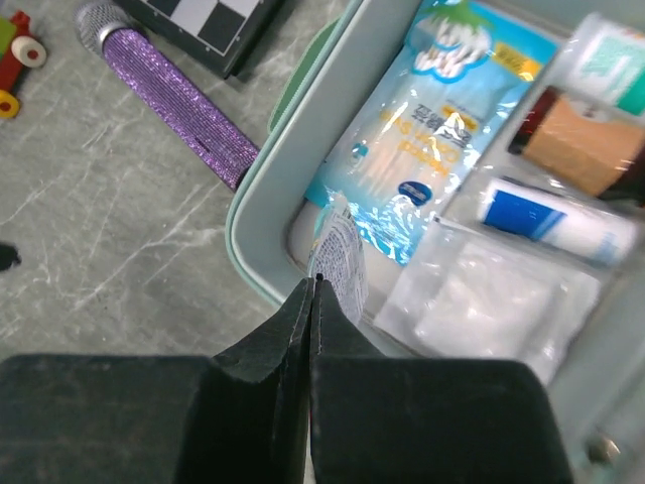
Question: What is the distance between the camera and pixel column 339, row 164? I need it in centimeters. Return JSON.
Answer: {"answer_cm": 29.2}

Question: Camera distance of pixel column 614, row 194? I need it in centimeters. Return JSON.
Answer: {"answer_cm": 22.1}

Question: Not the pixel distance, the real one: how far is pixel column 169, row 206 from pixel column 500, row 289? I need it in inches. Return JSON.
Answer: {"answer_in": 11.2}

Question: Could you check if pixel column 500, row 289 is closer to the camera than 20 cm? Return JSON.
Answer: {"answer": false}

